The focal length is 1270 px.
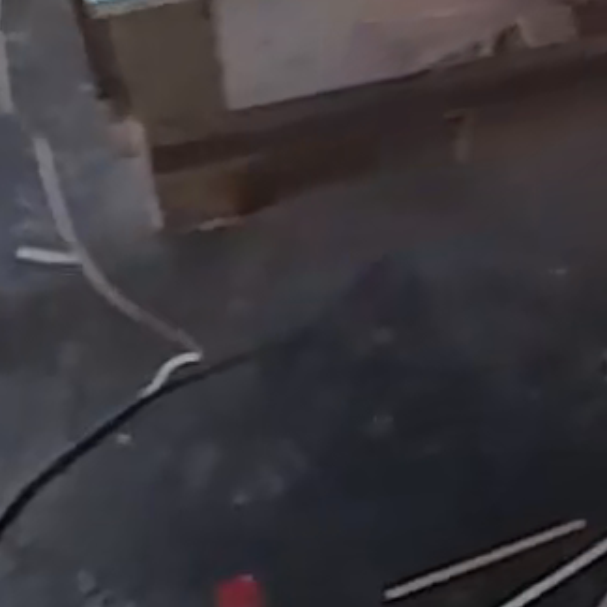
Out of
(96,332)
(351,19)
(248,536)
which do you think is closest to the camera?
(248,536)

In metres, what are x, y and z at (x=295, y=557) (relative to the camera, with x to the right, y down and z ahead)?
(-0.010, 0.291, 1.467)

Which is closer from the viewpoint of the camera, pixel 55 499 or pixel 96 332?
pixel 55 499

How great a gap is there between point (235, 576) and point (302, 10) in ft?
3.094

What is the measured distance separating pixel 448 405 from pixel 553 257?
23.9cm

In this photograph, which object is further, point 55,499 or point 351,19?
point 351,19

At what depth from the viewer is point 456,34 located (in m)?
1.960

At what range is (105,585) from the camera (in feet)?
4.779

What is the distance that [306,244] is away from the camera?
1.742 meters

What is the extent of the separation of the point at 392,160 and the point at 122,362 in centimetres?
46.0

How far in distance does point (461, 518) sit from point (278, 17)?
871mm

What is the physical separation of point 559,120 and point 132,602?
0.837m

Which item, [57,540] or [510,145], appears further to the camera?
[510,145]

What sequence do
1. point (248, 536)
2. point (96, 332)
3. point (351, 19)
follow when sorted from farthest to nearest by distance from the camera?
point (351, 19) > point (96, 332) > point (248, 536)

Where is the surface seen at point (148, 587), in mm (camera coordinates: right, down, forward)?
(-176, 323, 1447)

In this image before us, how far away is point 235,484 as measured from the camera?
58.40 inches

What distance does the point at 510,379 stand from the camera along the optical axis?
1.673m

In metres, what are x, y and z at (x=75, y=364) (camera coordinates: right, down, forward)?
(-0.295, 0.079, 1.635)

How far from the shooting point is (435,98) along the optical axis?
172.4 centimetres

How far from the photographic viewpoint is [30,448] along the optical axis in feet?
5.034

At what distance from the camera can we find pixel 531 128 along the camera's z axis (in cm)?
171.4

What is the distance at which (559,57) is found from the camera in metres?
1.726

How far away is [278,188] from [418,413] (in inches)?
14.18
